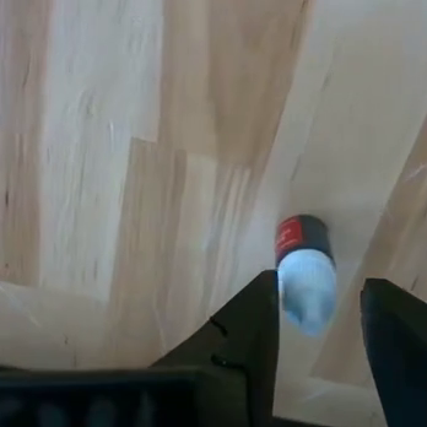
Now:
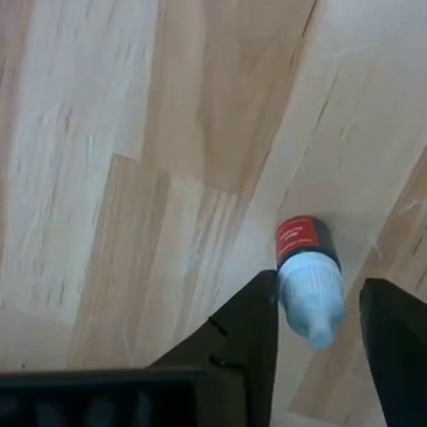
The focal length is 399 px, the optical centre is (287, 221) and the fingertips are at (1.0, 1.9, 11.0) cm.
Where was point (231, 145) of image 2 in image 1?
[241, 121]
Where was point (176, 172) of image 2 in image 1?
[191, 151]
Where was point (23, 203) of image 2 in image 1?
[55, 188]
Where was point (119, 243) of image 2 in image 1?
[144, 221]
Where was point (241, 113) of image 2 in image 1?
[248, 90]
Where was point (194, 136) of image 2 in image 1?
[206, 116]
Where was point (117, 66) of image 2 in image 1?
[131, 53]
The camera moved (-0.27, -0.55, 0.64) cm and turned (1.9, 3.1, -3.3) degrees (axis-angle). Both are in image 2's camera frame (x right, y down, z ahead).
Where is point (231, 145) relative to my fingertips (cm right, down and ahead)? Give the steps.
In image 1: (241, 121)
Lens distortion: small
Without the rotation = (241, 121) rotated by (-1.9, -3.1, 3.3) degrees = (225, 131)
Shift in y = 131 - 145 = -14 px
Pixels from centre = 131 - 221 = -90 px
Depth = (focal length * move down - pixels from centre * move ahead) / shift = (399 * (-0.55) - (-90) * 0.64) / (-14) = (-219.45 - (-57.6)) / (-14) = -161.85 / (-14) = 11.6 cm
Right of the camera = (x - centre x) * depth / focal length = (231 - 287) * 11.6 / 399 = -1.6 cm
Down from the camera = (y - centre y) * depth / focal length = (145 - 221) * 11.6 / 399 = -2.2 cm
From the fingertips = (right, down, depth) - fingertips = (-1.6, -2.2, 11.6) - (1.0, 1.9, 11.0) = (-2.6, -4.1, 0.6) cm
Is that point where the fingertips would close? no
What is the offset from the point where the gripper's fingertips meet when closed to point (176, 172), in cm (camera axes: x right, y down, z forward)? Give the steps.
In image 1: (191, 151)
Lens distortion: small
Without the rotation = (191, 151) rotated by (-1.9, -3.1, 3.3) degrees = (172, 158)
Shift in y = 158 - 172 = -14 px
Pixels from centre = 158 - 221 = -63 px
Depth = (focal length * move down - pixels from centre * move ahead) / shift = (399 * (-0.55) - (-63) * 0.64) / (-14) = (-219.45 - (-40.32)) / (-14) = -179.13 / (-14) = 12.8 cm
Right of the camera = (x - centre x) * depth / focal length = (176 - 287) * 12.8 / 399 = -3.6 cm
Down from the camera = (y - centre y) * depth / focal length = (172 - 221) * 12.8 / 399 = -1.6 cm
From the fingertips = (right, down, depth) - fingertips = (-3.6, -1.6, 12.8) - (1.0, 1.9, 11.0) = (-4.6, -3.5, 1.8) cm
Is that point where the fingertips would close? no
